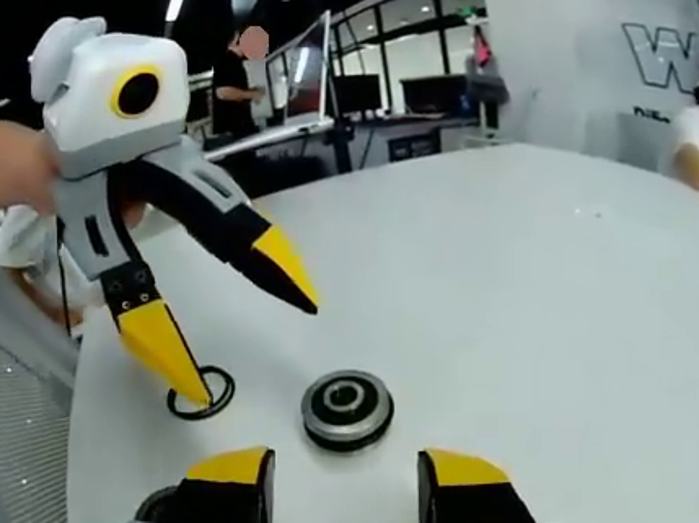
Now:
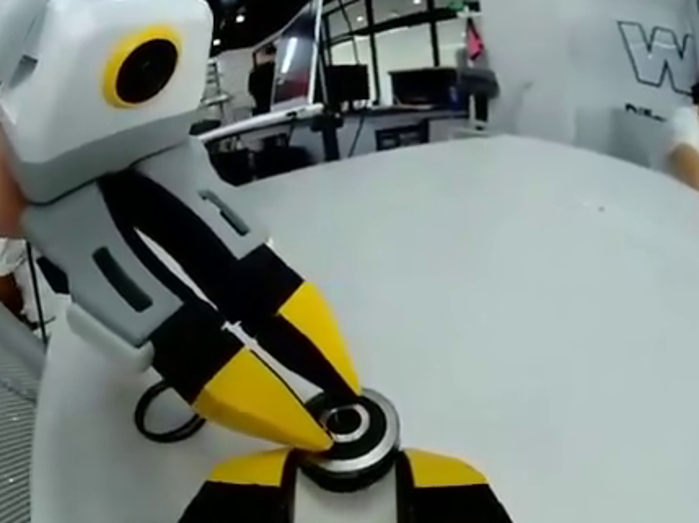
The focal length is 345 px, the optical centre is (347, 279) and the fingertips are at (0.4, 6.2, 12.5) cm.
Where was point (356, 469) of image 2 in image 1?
[351, 433]
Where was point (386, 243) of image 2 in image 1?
[392, 249]
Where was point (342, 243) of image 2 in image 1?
[352, 249]
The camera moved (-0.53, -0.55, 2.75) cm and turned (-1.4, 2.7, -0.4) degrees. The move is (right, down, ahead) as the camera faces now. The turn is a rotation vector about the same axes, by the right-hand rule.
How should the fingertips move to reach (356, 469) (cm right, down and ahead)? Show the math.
In image 1: (351, 433)
Lens distortion: too large to triangulate
Depth ~ 10.4 cm
Right of the camera ~ 0.3 cm
Down from the camera ~ 6.4 cm
Offset = (right, down, depth) - fingertips = (0.3, 6.4, 10.4) - (0.4, 6.2, 12.5) = (-0.1, 0.2, -2.1) cm
Is that point where the fingertips would close? yes
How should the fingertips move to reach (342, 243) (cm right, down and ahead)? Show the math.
In image 1: (352, 249)
Lens distortion: small
Without the rotation = (352, 249) rotated by (1.4, -2.7, 0.4) degrees = (336, 240)
Shift in x = 336 - 342 = -6 px, too small to triangulate
Depth ~ 29.5 cm
Right of the camera = (x - centre x) * depth / focal length = (342 - 347) * 29.5 / 345 = -0.4 cm
Down from the camera = (y - centre y) * depth / focal length = (243 - 279) * 29.5 / 345 = -3.1 cm
Offset = (right, down, depth) - fingertips = (-0.4, -3.1, 29.5) - (0.4, 6.2, 12.5) = (-0.8, -9.3, 17.0) cm
Is that point where the fingertips would close? no
